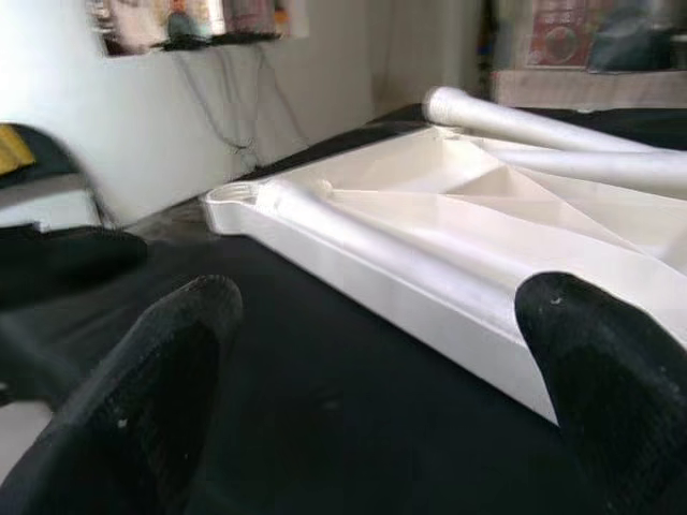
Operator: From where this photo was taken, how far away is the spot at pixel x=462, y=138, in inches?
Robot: 19.0 inches
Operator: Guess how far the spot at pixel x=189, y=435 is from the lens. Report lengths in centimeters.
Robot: 7.1 centimeters
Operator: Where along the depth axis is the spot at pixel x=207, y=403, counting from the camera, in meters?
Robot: 0.077 meters
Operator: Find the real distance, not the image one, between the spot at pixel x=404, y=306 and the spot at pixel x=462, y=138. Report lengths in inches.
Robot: 12.0 inches
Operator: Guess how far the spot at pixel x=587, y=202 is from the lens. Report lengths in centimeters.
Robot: 36.9 centimeters
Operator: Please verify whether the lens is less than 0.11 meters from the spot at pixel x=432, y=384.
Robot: No
